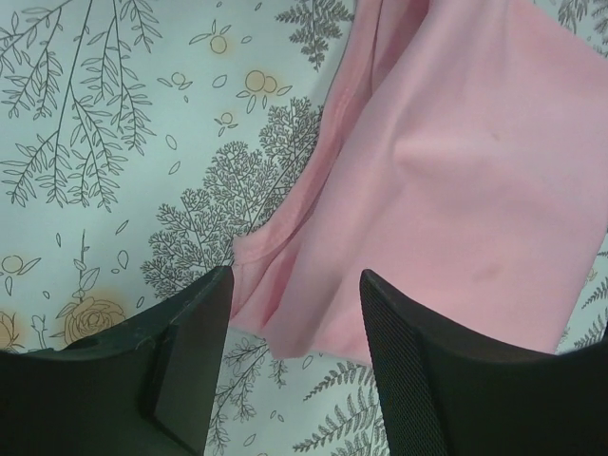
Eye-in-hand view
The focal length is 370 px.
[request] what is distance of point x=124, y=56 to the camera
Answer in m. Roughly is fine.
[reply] It's about 0.17 meters away.
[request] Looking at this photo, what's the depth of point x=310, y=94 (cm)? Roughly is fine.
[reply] About 20 centimeters.
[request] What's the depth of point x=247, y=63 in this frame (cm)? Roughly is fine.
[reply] The camera is 19 centimeters from point x=247, y=63.
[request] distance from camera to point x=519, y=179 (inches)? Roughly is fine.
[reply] Looks like 8 inches.
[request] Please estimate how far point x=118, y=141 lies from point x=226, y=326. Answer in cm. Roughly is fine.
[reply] It's about 10 centimeters.
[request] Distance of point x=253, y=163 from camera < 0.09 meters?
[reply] no
